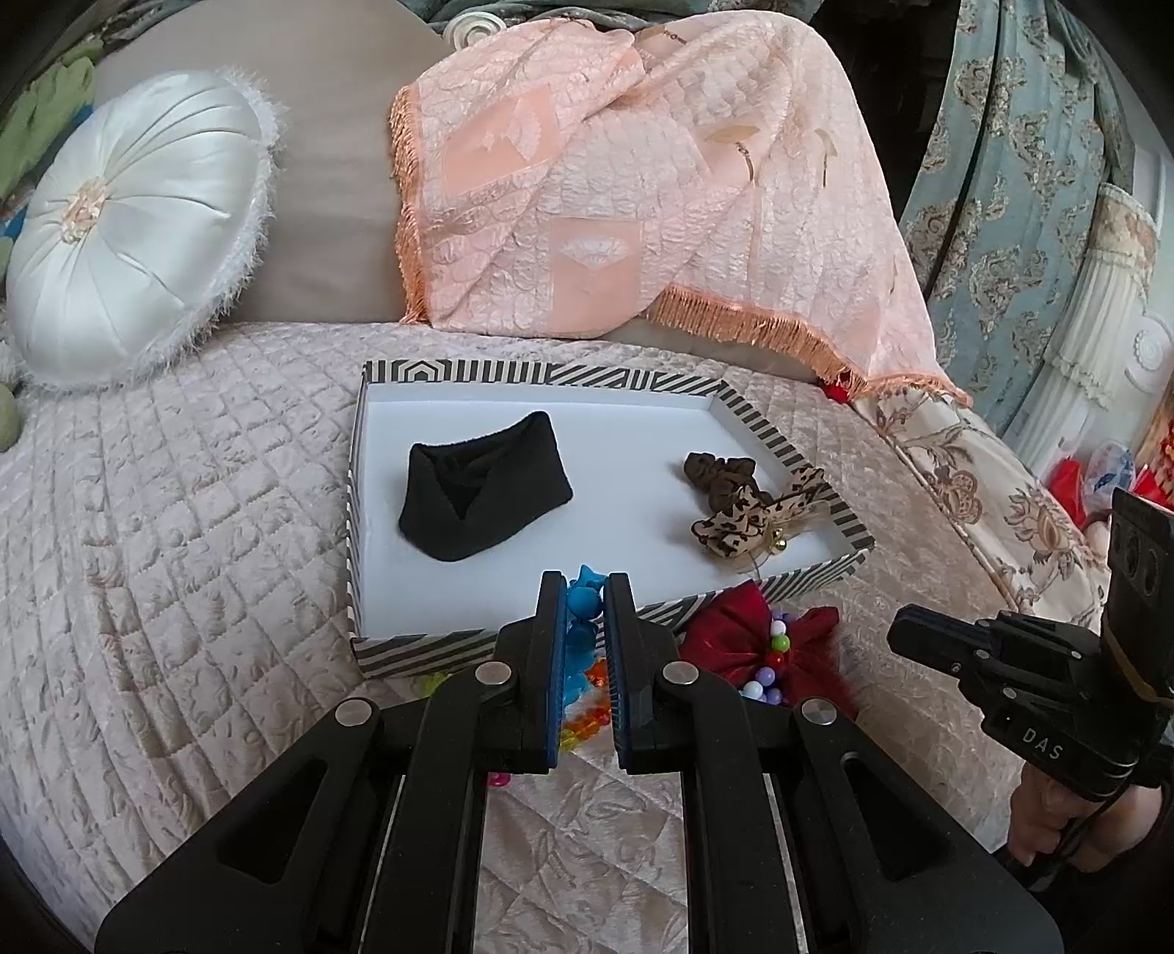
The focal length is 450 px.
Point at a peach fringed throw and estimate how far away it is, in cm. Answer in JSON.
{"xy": [646, 184], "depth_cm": 42.9}
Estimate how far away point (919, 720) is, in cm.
19.8
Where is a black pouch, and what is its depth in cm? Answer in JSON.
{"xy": [480, 492], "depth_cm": 21.3}
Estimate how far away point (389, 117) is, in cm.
34.5
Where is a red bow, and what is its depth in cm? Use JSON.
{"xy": [741, 635], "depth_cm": 19.8}
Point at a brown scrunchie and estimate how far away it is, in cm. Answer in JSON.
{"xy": [715, 474], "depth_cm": 31.5}
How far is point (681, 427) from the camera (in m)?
0.395
